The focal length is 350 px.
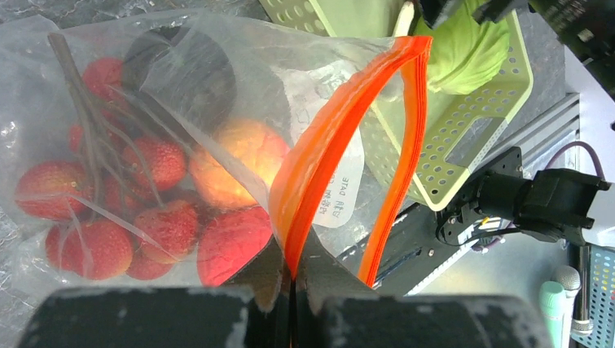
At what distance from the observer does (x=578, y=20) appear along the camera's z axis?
19.2 cm

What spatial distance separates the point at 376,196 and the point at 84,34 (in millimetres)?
326

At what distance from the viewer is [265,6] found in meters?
0.302

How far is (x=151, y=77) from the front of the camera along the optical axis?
0.275 m

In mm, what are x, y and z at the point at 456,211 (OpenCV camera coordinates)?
(211, 53, 502)

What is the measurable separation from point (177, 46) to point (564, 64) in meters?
0.645

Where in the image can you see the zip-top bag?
[193,88]

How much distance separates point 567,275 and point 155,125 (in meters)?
0.790

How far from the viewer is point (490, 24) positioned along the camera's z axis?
341 mm

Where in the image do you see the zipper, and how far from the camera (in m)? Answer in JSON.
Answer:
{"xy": [331, 145], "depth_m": 0.105}

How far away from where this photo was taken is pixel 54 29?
0.237 meters

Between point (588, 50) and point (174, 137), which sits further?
point (174, 137)

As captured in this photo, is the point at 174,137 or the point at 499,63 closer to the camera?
the point at 174,137

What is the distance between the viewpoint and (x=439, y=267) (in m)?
0.515

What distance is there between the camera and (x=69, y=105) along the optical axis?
0.253 m

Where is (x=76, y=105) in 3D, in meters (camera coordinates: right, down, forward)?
(-0.170, -0.050, 0.254)

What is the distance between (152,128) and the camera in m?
0.261

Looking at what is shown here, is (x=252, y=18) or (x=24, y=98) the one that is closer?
(x=24, y=98)

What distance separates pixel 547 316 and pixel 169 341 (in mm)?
875
